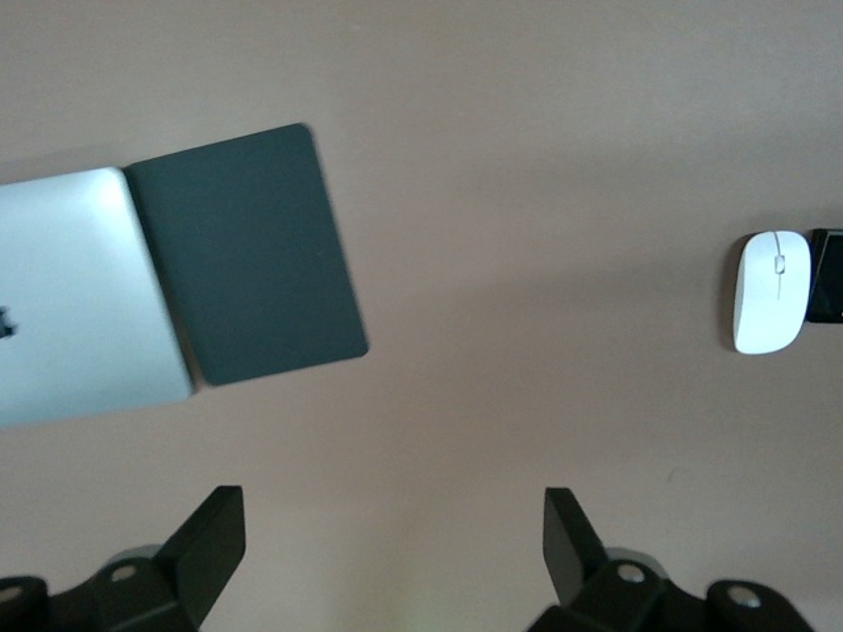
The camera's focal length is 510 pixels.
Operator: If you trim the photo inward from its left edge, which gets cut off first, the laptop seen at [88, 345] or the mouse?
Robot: the laptop
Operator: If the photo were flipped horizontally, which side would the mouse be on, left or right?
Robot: left
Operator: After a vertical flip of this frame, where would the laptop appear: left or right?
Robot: left
